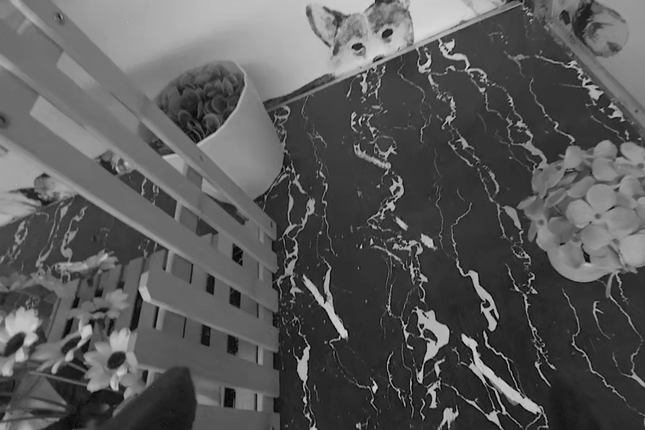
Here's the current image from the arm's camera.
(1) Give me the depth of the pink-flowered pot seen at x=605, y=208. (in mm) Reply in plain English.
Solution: The z-distance from the camera to the pink-flowered pot seen at x=605, y=208 is 233 millimeters.
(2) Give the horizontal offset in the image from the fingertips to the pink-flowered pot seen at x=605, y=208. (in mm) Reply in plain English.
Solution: To line the gripper up with the pink-flowered pot seen at x=605, y=208, it needs to move 148 millimeters right.
